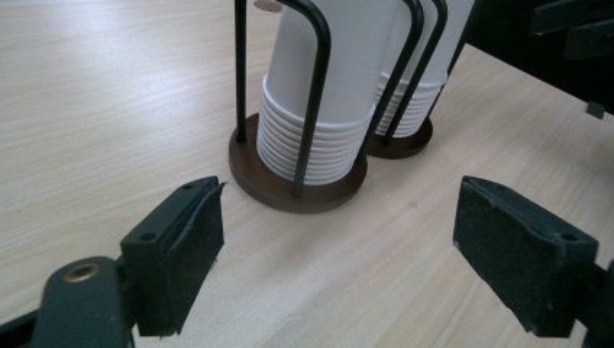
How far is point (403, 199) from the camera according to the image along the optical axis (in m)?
0.244

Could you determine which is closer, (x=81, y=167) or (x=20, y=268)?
(x=20, y=268)

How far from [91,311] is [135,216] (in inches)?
6.08

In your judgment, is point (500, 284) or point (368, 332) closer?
point (500, 284)

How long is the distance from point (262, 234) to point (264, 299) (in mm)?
41

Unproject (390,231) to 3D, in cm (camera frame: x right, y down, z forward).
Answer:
(5.8, 4.0, 22.0)

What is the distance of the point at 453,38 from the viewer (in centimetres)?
23.0

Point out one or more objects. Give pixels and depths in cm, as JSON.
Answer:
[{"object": "stacked rims", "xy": [309, 141], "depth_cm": 17.6}]

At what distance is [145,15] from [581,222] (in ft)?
1.639

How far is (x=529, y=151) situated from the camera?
1.070ft

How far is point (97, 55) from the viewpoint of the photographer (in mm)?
300

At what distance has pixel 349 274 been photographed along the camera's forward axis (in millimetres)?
191

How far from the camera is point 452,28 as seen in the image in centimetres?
22.2

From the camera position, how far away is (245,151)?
0.758 ft

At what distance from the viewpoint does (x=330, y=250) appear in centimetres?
20.1

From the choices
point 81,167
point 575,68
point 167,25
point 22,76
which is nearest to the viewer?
point 81,167

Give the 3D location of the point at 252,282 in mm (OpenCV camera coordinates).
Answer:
(-31, 61, 177)
